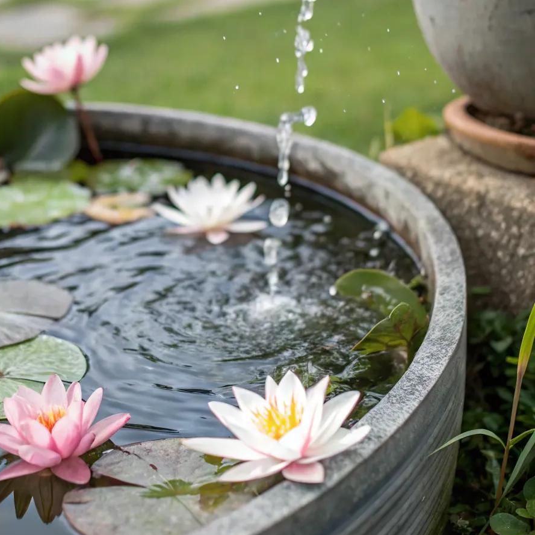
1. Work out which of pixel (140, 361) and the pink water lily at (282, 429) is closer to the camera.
pink water lily at (282, 429)
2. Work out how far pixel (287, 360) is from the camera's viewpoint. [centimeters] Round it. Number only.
100
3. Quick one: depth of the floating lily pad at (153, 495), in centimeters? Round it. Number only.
86
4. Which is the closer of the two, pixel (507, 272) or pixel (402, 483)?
pixel (402, 483)
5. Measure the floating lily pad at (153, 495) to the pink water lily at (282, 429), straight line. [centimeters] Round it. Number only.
9
